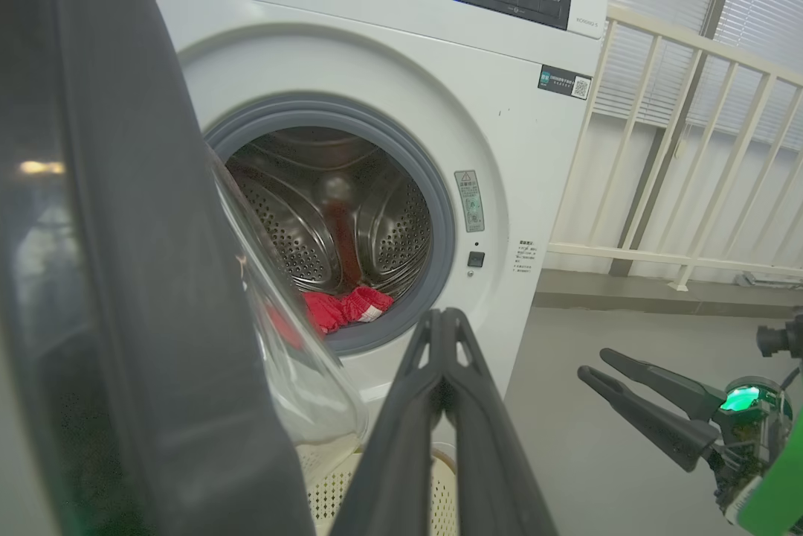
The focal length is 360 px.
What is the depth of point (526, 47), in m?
0.391
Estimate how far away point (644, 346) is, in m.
1.270
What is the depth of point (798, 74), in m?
1.386
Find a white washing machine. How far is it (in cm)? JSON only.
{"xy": [436, 83], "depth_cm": 38.8}
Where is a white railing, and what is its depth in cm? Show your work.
Position in the image: (691, 259)
Endpoints: (716, 267), (777, 65)
Size in pixels = sqrt((777 - 716)^2 + (267 - 65)^2) = 211 px
Actual size: about 86.4 cm
Depth = focal length * actual size / size in pixels = 360 * 86.4 / 211 = 147.4 cm
